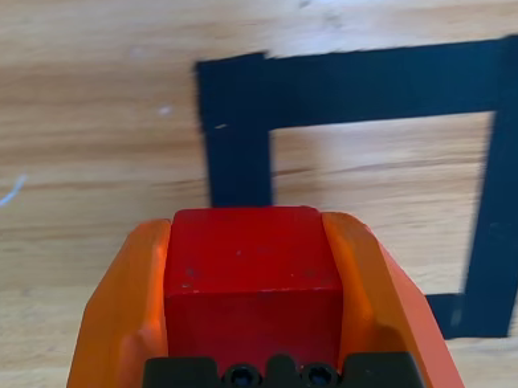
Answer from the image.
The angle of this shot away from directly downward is 25°.
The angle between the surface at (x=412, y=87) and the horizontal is 0°.
